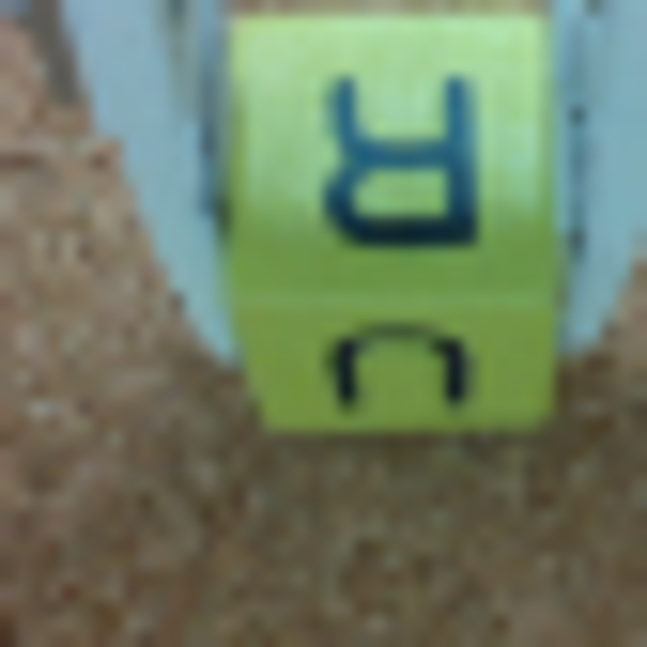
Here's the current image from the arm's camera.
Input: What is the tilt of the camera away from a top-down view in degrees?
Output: 28
